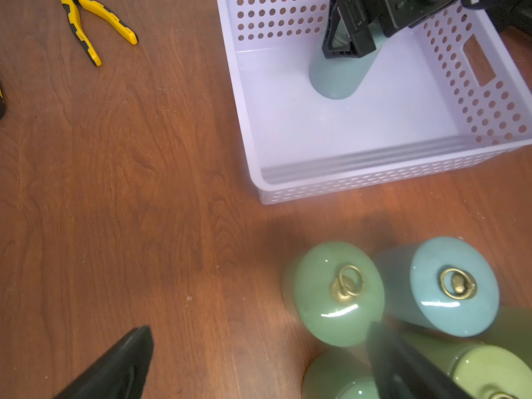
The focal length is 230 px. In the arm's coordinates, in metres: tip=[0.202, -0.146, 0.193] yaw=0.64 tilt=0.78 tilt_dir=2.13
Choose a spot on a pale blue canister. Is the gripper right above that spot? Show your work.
Pale blue canister: pixel (438, 278)
Where the gripper would land: (250, 297)
Error right in the picture ≈ 0.158 m
Error up in the picture ≈ 0.018 m
Picture right, in the arm's axes = (cos(yaw), sin(yaw)) = (cos(0.64), sin(0.64)) = (0.802, 0.597)
Picture up, in the arm's axes = (-sin(yaw), cos(yaw)) = (-0.597, 0.802)
Move = error right × picture right + error up × picture up = 0.158 × (0.802, 0.597) + 0.018 × (-0.597, 0.802) = (0.116, 0.109) m
New position = tip + move = (0.202, -0.146) + (0.116, 0.109) = (0.318, -0.037) m
Length of the move = √(0.116² + 0.109²) = 0.159 m
Lined up (within 0.02 m)? 0.159 ≥ 0.02, so no
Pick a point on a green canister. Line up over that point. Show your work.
Green canister: pixel (332, 282)
Where the gripper would land: (250, 297)
Error right in the picture ≈ 0.064 m
Error up in the picture ≈ 0.016 m
Picture right, in the arm's axes = (cos(yaw), sin(yaw)) = (cos(0.64), sin(0.64)) = (0.802, 0.597)
Picture up, in the arm's axes = (-sin(yaw), cos(yaw)) = (-0.597, 0.802)
Move = error right × picture right + error up × picture up = 0.064 × (0.802, 0.597) + 0.016 × (-0.597, 0.802) = (0.042, 0.051) m
New position = tip + move = (0.202, -0.146) + (0.042, 0.051) = (0.244, -0.095) m
Length of the move = √(0.042² + 0.051²) = 0.066 m
Lined up to begin with (within 0.02 m)? 0.066 ≥ 0.02, so no
